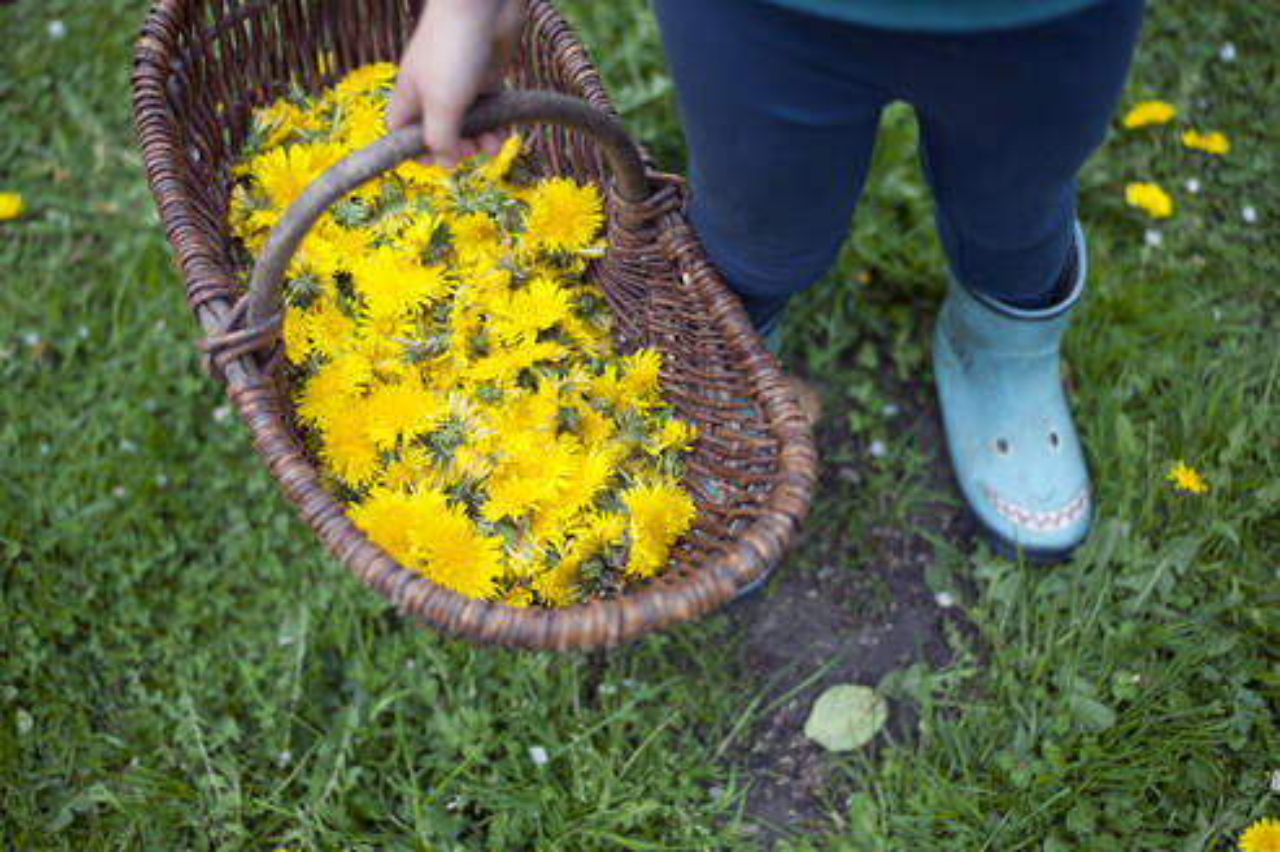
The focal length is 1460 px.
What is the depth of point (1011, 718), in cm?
82.6
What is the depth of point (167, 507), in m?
0.91
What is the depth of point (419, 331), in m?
0.81
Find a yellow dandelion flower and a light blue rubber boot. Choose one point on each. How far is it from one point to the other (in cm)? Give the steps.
Yellow dandelion flower: pixel (458, 551), depth ≈ 71.9 cm
Light blue rubber boot: pixel (1013, 419), depth ≈ 88.1 cm
Offset across the image ≈ 32.2 cm
Depth offset = 88.1 - 71.9 = 16.2 cm
Total distance = √(offset across the image² + depth offset²) = √(32.2² + 16.2²) = 36.0 cm
